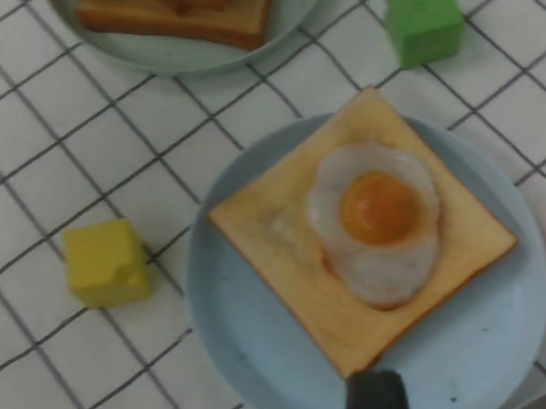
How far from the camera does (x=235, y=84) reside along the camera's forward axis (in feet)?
1.65

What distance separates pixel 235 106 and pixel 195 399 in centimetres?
17.5

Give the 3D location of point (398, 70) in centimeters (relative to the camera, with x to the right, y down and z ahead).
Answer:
(7.5, -8.0, 50.1)

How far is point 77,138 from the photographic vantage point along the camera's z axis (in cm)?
49.8

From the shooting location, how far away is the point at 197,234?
1.473 feet

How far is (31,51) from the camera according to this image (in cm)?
52.5

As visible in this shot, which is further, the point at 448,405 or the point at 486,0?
the point at 486,0

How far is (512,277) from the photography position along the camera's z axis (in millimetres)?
437

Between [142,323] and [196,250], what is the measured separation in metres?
0.05

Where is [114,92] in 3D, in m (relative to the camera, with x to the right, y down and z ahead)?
(-0.097, -0.068, 0.509)

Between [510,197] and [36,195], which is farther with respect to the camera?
[36,195]

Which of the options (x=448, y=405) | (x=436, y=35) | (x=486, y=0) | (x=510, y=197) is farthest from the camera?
(x=486, y=0)

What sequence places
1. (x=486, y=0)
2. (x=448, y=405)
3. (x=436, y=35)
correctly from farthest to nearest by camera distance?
(x=486, y=0) > (x=436, y=35) > (x=448, y=405)

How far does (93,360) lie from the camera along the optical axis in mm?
442

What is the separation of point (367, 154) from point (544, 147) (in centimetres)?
11.0

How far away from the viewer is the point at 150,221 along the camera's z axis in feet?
1.55

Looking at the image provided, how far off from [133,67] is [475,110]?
0.20 metres

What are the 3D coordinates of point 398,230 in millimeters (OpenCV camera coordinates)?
(63, 13, 418)

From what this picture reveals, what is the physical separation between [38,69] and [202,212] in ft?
0.51

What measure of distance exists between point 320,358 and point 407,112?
0.15 metres

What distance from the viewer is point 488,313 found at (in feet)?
1.42

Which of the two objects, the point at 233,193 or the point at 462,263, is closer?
the point at 462,263

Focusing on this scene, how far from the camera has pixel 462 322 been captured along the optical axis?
0.43 m
